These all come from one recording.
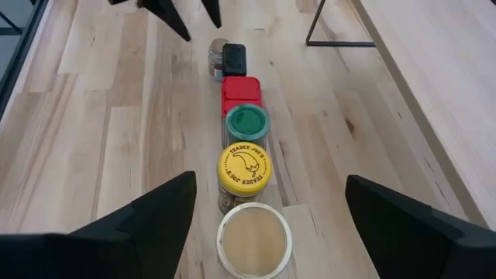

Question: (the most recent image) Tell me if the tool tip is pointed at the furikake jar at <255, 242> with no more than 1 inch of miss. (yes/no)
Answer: no

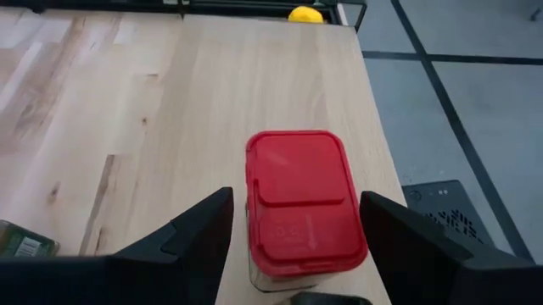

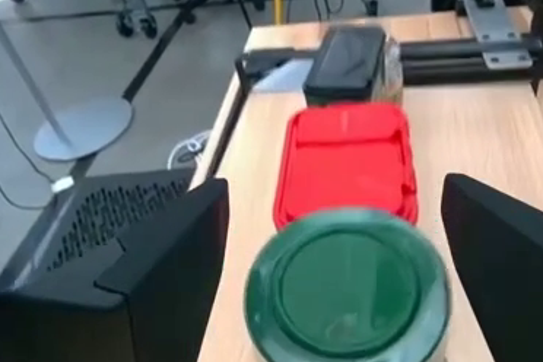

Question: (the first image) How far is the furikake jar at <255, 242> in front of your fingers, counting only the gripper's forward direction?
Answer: about 2.2 inches

